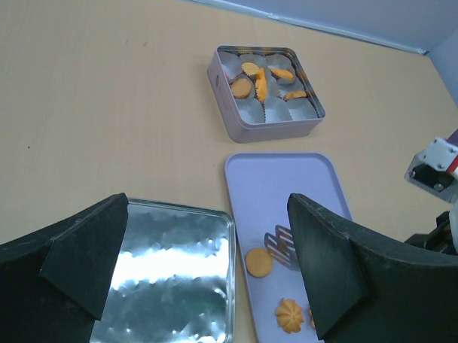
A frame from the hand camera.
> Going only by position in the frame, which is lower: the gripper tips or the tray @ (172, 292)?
In the frame, the tray @ (172, 292) appears lower than the gripper tips.
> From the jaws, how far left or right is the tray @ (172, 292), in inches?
That's 2.1 in left.
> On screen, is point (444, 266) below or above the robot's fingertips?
Point (444, 266) appears below the robot's fingertips in the picture.
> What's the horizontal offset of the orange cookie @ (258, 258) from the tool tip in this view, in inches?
Around 2.5 in right.
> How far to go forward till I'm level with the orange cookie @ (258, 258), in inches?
Estimated 3.4 in.
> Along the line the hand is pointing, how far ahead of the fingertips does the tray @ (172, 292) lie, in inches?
1.3 in.
